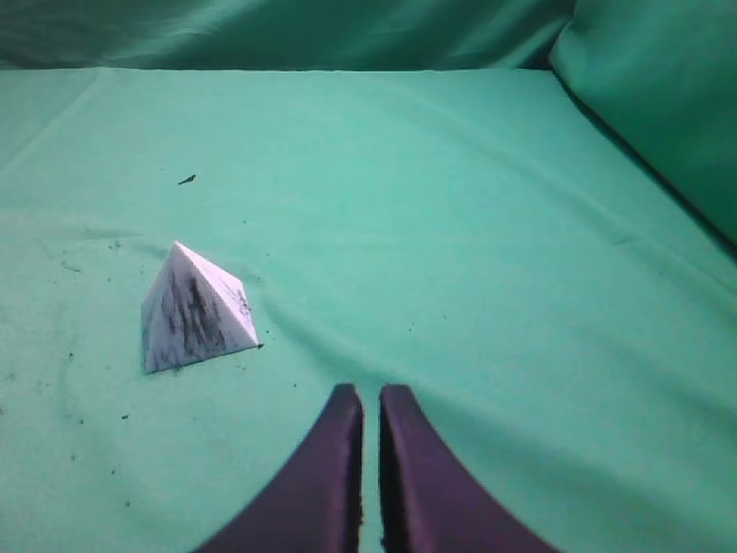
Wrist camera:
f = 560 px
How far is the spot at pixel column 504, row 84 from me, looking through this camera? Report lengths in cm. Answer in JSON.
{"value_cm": 63.8}

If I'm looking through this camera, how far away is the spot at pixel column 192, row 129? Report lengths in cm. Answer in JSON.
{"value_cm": 54.8}

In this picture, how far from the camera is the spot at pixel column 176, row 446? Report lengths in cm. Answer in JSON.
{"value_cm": 27.0}

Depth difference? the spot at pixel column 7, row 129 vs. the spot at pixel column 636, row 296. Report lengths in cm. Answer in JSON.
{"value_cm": 19.9}

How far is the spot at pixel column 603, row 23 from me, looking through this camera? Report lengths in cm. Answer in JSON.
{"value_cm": 56.5}

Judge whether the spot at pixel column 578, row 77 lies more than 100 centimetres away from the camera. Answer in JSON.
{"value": false}

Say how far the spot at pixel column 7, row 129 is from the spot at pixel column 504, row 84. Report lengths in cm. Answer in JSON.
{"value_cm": 51.5}

